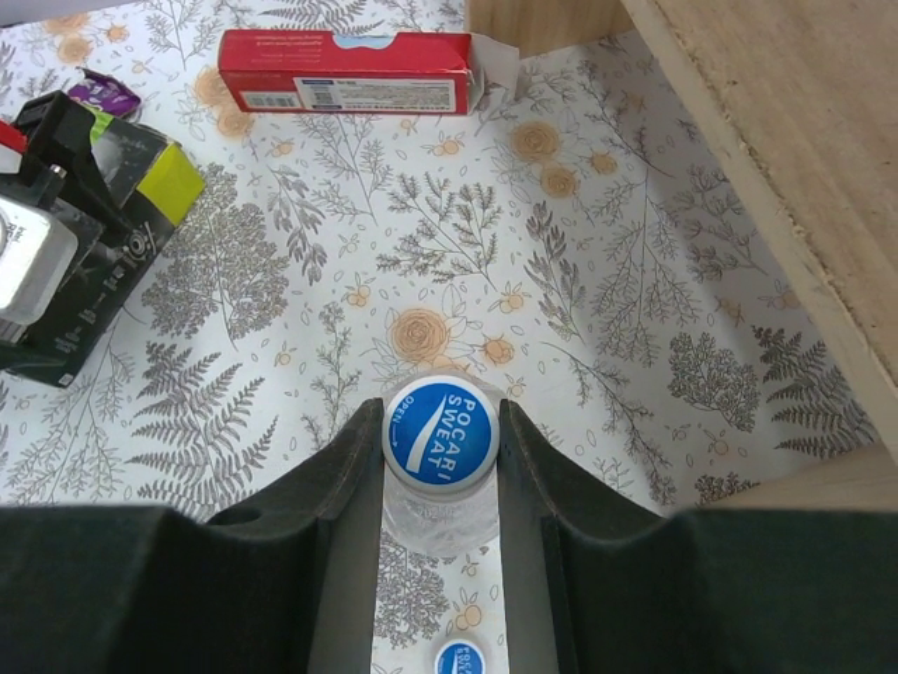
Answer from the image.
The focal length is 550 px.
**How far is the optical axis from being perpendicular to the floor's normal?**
70°

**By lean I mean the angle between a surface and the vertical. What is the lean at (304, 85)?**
1°

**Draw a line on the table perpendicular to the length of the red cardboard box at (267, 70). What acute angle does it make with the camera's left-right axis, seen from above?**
84°

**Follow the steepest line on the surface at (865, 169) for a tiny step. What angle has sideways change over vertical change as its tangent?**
90°

